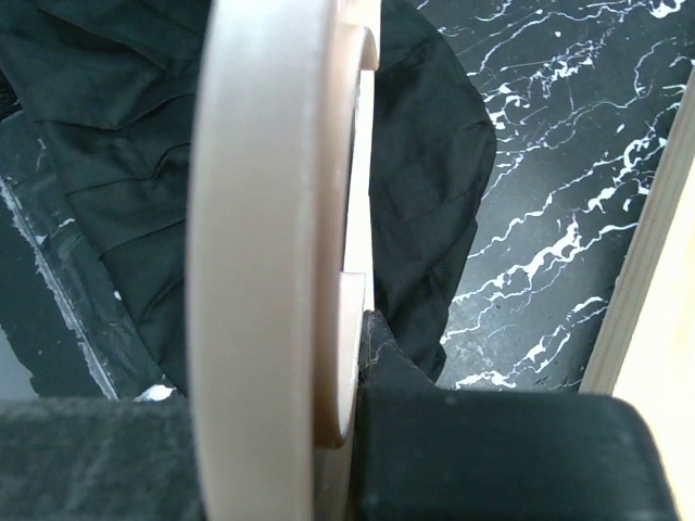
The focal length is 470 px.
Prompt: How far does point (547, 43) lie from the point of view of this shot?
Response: 41.3 centimetres, roughly.

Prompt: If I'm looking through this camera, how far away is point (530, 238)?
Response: 39.4 centimetres.

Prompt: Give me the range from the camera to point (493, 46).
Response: It's about 41.5 centimetres away.

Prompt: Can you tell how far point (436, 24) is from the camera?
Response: 42.0 centimetres, roughly.

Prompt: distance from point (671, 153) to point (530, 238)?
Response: approx 13.9 centimetres

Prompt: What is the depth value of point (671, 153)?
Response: 38.1 centimetres.

